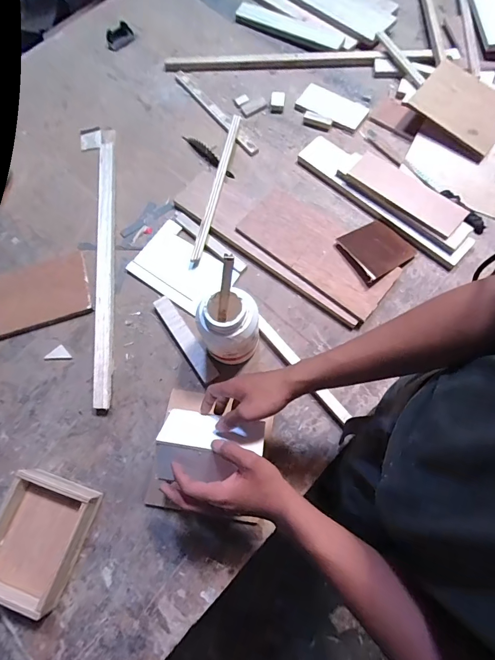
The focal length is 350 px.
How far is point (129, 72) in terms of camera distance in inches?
36.45

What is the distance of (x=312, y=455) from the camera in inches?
23.30

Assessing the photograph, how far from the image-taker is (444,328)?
35.6 cm

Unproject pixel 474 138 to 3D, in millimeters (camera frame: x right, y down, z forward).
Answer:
(480, -405, 743)

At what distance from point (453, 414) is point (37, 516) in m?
0.609

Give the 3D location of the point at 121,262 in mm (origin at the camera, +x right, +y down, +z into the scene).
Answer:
(-259, -138, 723)

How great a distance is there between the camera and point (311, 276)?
67.1 cm

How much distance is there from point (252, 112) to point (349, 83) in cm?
25.8

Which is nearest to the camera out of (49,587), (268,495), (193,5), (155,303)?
(268,495)

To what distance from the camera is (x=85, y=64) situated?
36.59 inches

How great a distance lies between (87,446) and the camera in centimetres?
60.6

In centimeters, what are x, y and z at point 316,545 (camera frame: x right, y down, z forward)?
(7.5, 23.4, 38.1)

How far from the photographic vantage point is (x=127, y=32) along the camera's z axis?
95.7cm

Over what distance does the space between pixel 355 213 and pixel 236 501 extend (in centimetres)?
60.5

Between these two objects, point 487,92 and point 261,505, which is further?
point 487,92

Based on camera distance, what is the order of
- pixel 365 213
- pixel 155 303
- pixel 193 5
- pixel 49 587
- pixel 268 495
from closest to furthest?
pixel 268 495, pixel 49 587, pixel 155 303, pixel 365 213, pixel 193 5

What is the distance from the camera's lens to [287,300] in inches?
26.89

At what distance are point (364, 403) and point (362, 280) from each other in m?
0.227

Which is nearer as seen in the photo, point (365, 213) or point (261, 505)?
point (261, 505)

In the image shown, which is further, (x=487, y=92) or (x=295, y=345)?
(x=487, y=92)

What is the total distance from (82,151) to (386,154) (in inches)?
27.69

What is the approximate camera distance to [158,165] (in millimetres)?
815

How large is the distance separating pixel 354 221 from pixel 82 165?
63.6cm
